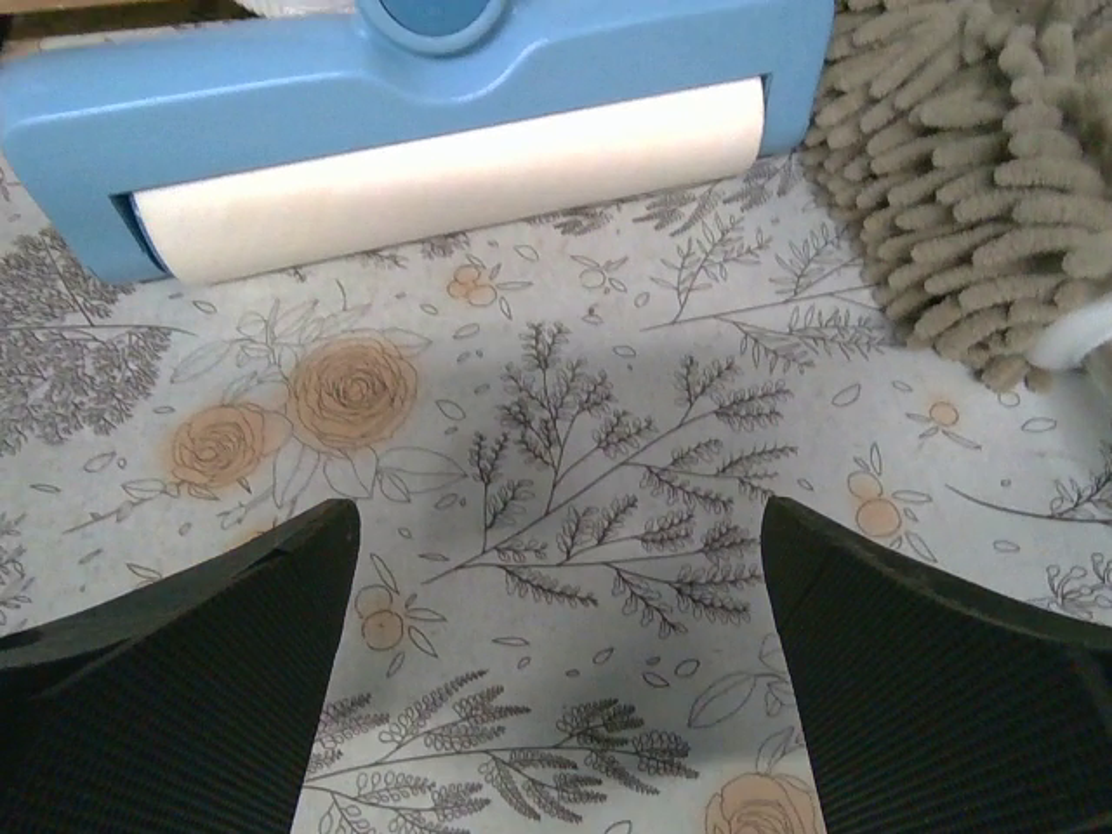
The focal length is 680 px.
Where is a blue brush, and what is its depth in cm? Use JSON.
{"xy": [110, 125], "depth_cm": 16.4}
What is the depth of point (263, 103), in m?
0.169
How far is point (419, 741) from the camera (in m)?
0.161
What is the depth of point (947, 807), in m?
0.079
